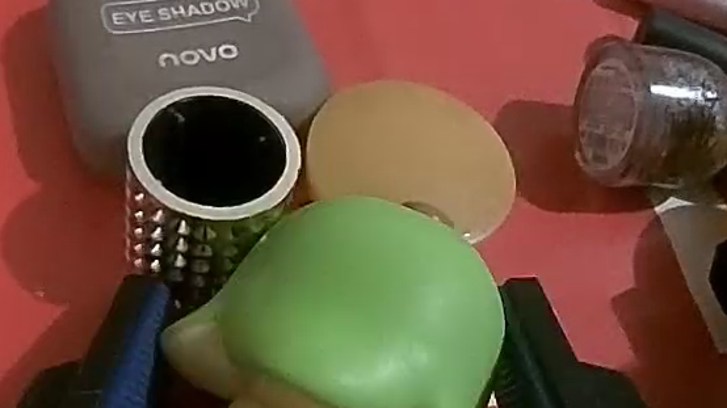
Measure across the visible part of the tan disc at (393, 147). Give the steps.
Real size: about 3.8 cm
Edges: (312, 124), (515, 182)
Apparent size = sqrt((515 - 312)^2 + (182 - 124)^2) = 211 px
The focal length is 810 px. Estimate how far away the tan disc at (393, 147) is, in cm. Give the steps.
Distance from the camera = focal length * real size / apparent size = 810 * 3.8 / 211 = 14.6 cm
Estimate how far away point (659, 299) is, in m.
0.152
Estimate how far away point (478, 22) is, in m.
0.195
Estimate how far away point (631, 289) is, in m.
0.152
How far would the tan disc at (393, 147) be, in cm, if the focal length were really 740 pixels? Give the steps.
Distance from the camera = focal length * real size / apparent size = 740 * 3.8 / 211 = 13.3 cm
